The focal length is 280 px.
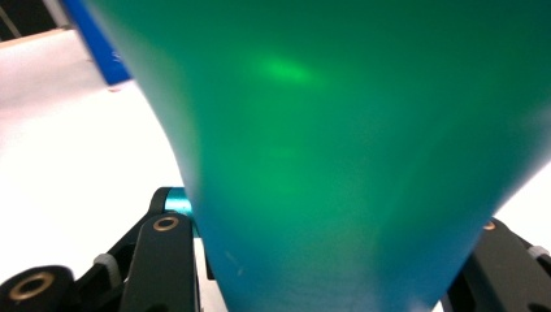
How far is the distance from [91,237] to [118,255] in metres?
0.15

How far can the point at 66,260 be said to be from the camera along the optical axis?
7.21 inches

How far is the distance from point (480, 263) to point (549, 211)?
0.21 meters

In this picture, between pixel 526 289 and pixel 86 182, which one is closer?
pixel 526 289

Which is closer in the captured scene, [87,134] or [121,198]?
[121,198]

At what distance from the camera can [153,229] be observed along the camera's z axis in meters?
0.07

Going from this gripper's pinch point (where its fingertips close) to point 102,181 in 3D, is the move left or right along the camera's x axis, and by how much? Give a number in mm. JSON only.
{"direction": "left", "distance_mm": 150}

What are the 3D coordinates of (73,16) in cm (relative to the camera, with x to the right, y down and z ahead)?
(-19.5, -13.5, 27.1)

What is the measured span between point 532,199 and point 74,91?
1.486 feet

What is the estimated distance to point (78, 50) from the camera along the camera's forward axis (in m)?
0.40

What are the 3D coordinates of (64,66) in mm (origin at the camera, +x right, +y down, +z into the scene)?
(-273, -115, 362)

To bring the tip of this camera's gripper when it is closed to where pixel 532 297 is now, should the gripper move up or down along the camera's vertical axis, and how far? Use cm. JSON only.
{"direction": "down", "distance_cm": 2.2}

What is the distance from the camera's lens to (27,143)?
262 mm

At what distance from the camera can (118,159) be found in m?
0.25

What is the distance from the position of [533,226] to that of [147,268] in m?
0.25

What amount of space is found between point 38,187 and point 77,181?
0.095ft

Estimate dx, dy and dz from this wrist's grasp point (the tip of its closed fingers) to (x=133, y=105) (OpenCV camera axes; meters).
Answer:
(-0.161, -0.060, 0.189)

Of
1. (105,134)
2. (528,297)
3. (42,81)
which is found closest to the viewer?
(528,297)

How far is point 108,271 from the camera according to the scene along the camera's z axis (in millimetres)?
73

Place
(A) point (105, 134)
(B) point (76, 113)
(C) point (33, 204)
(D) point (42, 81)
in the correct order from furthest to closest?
(D) point (42, 81)
(B) point (76, 113)
(A) point (105, 134)
(C) point (33, 204)

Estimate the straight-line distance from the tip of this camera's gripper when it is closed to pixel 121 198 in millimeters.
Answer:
168

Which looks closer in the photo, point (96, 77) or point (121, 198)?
point (121, 198)

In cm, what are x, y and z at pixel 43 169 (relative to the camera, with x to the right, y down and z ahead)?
(-19.8, 1.2, 23.9)

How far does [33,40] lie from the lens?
419 mm

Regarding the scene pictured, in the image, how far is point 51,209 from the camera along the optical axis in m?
0.21

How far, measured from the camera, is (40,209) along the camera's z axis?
0.21m

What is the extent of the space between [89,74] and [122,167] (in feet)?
0.60
